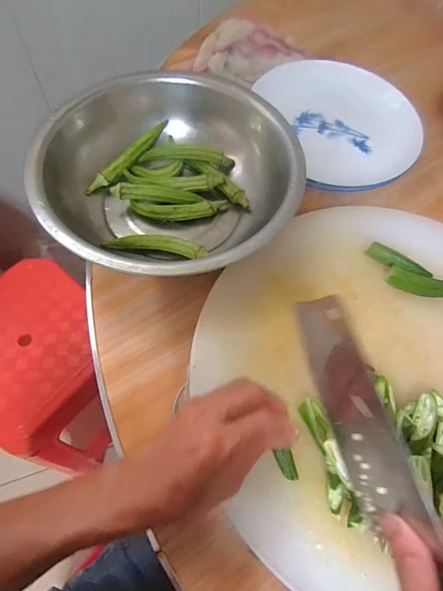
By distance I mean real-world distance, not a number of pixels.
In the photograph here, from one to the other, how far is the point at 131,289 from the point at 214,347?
124 mm

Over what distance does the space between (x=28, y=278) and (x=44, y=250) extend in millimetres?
432

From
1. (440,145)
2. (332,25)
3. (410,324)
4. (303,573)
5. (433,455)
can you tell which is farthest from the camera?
(332,25)

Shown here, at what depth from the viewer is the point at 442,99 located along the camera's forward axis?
1.893 ft

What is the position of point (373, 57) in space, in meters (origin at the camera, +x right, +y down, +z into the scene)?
(0.260, -0.408, 0.623)

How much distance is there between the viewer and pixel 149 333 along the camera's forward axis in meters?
0.388

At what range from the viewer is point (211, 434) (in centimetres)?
24.8

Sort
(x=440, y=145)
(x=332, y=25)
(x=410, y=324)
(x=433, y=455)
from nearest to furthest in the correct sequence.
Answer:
(x=433, y=455) → (x=410, y=324) → (x=440, y=145) → (x=332, y=25)

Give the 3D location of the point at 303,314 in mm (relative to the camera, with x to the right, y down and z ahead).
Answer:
(66, 16, 288)

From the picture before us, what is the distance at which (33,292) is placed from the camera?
26.01 inches

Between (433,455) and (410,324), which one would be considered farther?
(410,324)

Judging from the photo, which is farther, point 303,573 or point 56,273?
point 56,273

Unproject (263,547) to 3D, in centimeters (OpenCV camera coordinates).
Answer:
(3.4, 20.8, 28.5)

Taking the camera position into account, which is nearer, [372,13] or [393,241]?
[393,241]

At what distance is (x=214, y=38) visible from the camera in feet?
1.812

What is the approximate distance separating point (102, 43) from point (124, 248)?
574 mm

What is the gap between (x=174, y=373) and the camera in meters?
0.367

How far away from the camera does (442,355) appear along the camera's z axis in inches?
14.68

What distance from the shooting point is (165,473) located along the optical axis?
0.257 meters

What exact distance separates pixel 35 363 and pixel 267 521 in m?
0.502

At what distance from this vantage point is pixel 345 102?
0.520 meters

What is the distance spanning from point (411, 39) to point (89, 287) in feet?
2.314

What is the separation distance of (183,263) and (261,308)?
0.098 m
